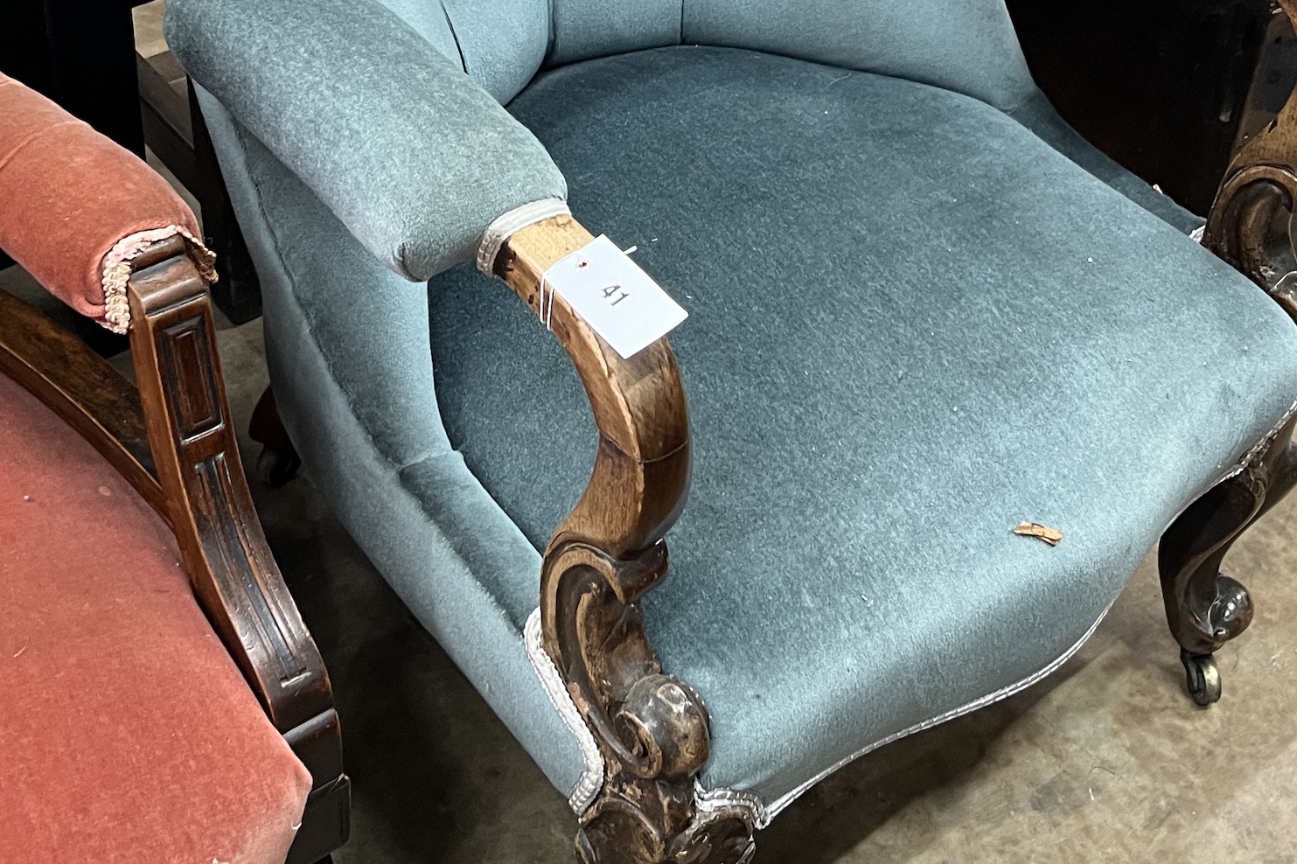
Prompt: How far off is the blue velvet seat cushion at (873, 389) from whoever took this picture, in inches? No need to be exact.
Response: 58 inches

